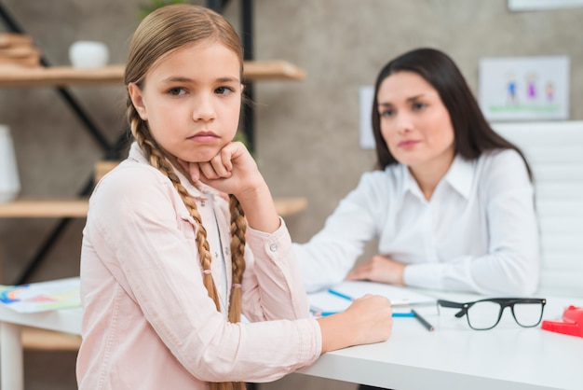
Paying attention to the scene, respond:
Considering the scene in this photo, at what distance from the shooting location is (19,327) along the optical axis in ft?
3.77

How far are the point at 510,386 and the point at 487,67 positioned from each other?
5.40ft

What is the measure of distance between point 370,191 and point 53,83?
126cm

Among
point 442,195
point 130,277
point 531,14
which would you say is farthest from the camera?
point 531,14

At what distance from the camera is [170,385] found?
0.82m

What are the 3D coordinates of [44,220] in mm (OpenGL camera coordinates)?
(-1024, -106, -2506)

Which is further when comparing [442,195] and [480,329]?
[442,195]

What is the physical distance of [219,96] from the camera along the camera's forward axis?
2.91 feet

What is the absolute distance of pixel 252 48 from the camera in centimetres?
233

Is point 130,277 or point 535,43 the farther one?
point 535,43

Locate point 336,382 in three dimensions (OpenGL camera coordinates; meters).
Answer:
(0.17, -0.72, -2.34)

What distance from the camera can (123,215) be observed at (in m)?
0.78

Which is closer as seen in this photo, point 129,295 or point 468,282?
point 129,295

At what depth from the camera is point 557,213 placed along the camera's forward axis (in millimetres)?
1527

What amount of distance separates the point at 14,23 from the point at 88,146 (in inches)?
21.6

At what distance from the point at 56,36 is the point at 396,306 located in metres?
1.97

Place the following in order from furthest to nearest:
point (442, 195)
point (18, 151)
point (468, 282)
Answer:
point (18, 151) > point (442, 195) > point (468, 282)

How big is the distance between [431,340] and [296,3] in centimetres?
172

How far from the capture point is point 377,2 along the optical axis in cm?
224

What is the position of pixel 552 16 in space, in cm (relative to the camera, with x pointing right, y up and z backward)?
(91, 62, -210)

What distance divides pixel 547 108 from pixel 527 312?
4.19ft

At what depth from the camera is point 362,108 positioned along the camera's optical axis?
2.26 meters

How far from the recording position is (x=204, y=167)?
0.93 m
